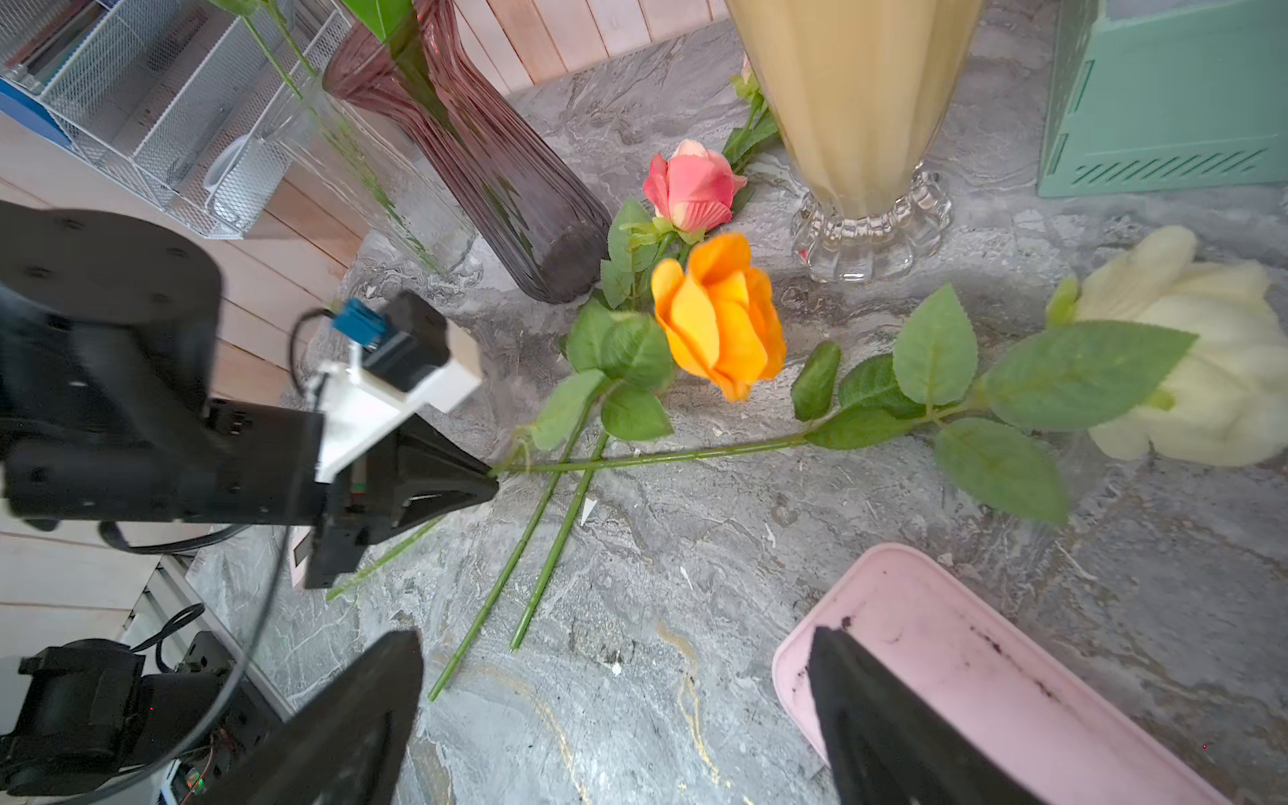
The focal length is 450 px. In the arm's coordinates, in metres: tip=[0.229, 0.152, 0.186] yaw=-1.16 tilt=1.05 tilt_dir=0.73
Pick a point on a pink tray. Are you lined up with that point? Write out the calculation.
Pink tray: pixel (976, 661)
Going straight down, the gripper lands at: (776, 659)
Offset right in the image: about 0.077 m
Offset up in the image: about 0.000 m
Image right, in the arm's axes = (cos(yaw), sin(yaw)) = (cos(-1.16), sin(-1.16)) = (0.399, -0.917)
Image up, in the arm's axes = (-sin(yaw), cos(yaw)) = (0.917, 0.399)
Move = offset right * image right + offset up * image up = 0.077 * (0.399, -0.917) + 0.000 * (0.917, 0.399) = (0.031, -0.071) m
New position = tip + move = (0.229, 0.152) + (0.031, -0.071) = (0.260, 0.081) m
Length of the move = sqrt(0.031^2 + (-0.071)^2) = 0.077 m
Lined up (within 0.02 m)? 0.077 >= 0.02, so no
